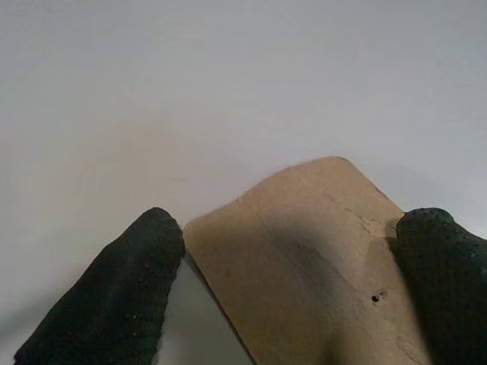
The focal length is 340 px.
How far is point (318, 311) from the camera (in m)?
0.087
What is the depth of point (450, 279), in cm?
7.3
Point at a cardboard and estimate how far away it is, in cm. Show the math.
Location: (294, 259)
Edge pixels: (248, 351), (397, 266)
Size in the image = sqrt((397 - 248)**2 + (351 - 266)**2) = 172 px
True size ~ 4.5 cm
Distance = focal length * true size / size in the image = 340 * 4.5 / 172 = 8.9 cm
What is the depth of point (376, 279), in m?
0.092
